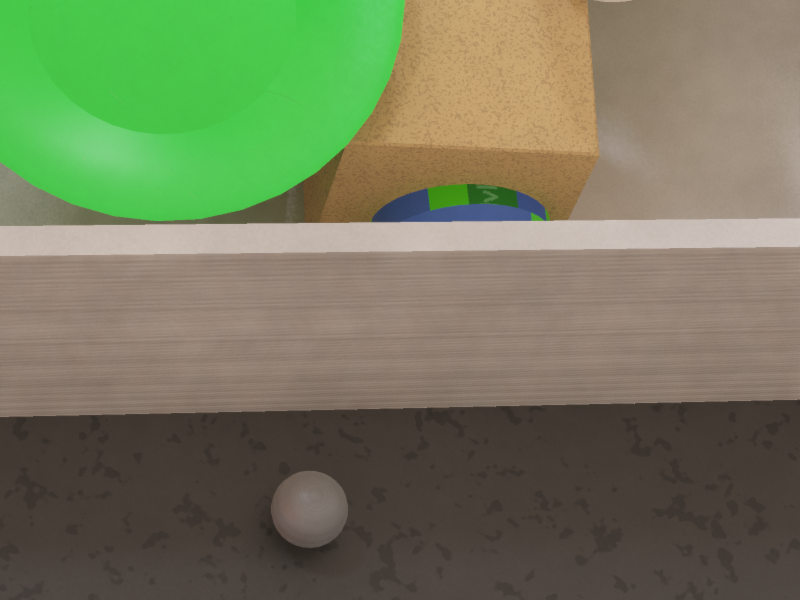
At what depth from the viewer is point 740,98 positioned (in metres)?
1.192

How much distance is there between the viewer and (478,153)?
3.501 ft

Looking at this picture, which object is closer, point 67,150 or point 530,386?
point 67,150

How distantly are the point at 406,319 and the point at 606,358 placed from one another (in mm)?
81

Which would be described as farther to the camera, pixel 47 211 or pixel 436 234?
pixel 47 211

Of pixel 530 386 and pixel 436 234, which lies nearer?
pixel 436 234

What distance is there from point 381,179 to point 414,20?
2.09 inches

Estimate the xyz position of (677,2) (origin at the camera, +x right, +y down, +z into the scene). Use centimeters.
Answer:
(10.1, -10.8, 120.5)

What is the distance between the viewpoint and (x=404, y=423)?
3.658 ft

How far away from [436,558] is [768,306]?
138 mm

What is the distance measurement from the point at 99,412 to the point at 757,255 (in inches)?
8.87

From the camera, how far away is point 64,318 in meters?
1.026

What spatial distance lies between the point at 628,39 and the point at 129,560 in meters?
0.274

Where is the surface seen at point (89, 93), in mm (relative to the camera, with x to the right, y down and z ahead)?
(-99, -66, 1059)

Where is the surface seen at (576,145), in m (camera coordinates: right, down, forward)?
(0.057, -0.050, 1.071)

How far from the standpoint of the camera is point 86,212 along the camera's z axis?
44.27 inches

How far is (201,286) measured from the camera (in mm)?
1015

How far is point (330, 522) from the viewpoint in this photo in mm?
1072

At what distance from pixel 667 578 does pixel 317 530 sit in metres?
0.123

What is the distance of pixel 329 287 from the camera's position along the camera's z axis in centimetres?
102.5

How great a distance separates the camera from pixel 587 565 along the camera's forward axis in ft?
3.624
